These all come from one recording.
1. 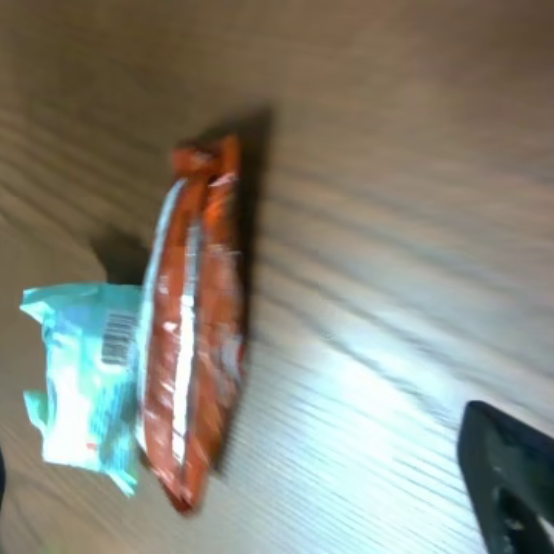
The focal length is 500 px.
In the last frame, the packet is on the left.
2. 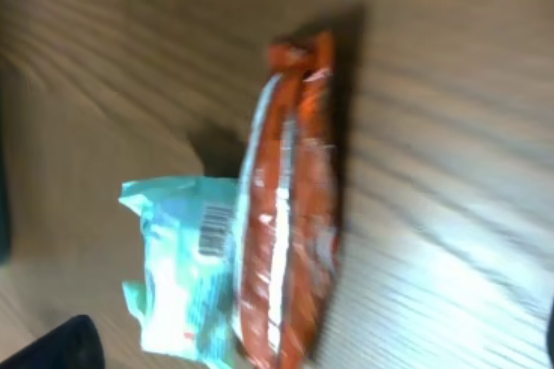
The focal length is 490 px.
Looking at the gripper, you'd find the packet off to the left in this shot.
